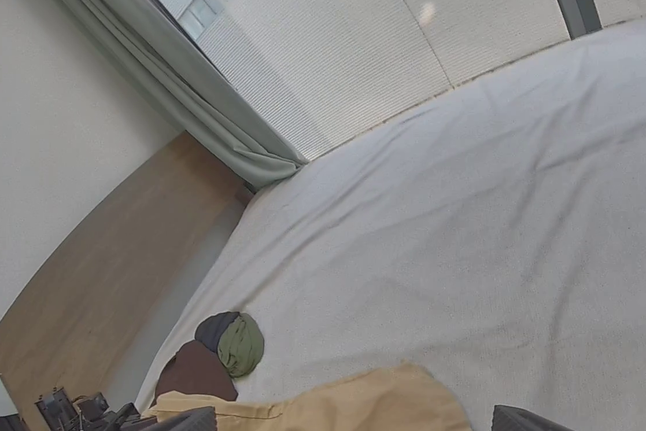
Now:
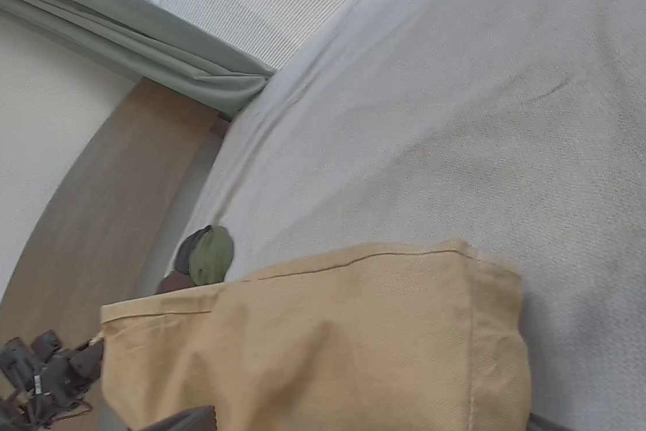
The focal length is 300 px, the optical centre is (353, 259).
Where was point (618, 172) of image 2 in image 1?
[531, 411]
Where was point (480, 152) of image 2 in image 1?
[469, 371]
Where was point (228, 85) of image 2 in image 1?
[261, 164]
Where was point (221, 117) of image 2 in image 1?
[246, 186]
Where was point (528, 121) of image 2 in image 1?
[499, 362]
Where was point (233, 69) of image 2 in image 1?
[269, 150]
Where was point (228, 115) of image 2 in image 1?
[253, 187]
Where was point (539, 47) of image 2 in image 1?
[521, 307]
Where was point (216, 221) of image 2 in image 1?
[242, 306]
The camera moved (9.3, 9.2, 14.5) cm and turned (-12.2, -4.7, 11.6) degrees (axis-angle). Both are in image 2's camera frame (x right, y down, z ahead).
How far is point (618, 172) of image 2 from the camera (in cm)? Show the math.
Match in image 1: (531, 411)
Lens distortion: too large to triangulate
Depth by eye ≈ 10.3 cm
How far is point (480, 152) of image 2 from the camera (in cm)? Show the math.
Match in image 1: (469, 371)
Lens distortion: too large to triangulate
Depth by eye ≈ 17.0 cm
